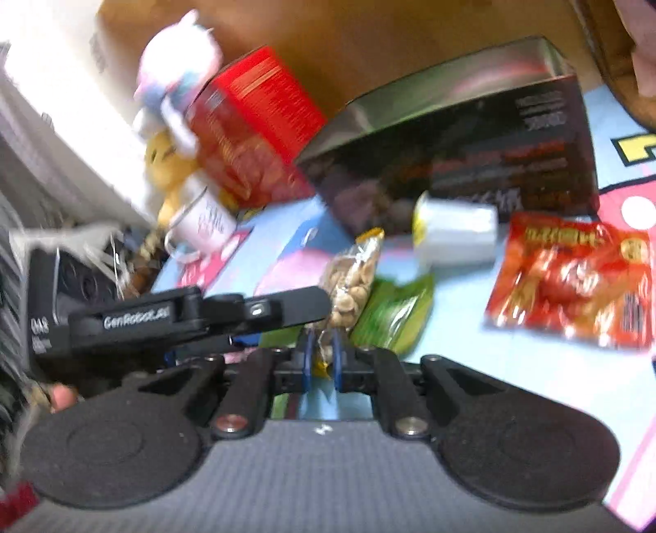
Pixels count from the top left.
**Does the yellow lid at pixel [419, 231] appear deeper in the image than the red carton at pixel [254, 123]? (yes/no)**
no

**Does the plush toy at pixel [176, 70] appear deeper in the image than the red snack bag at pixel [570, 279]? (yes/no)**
yes

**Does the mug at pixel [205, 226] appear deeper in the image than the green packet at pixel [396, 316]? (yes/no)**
yes

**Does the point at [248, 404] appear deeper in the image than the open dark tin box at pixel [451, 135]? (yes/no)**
no

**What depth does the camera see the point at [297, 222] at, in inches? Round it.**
12

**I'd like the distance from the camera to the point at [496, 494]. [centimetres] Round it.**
3

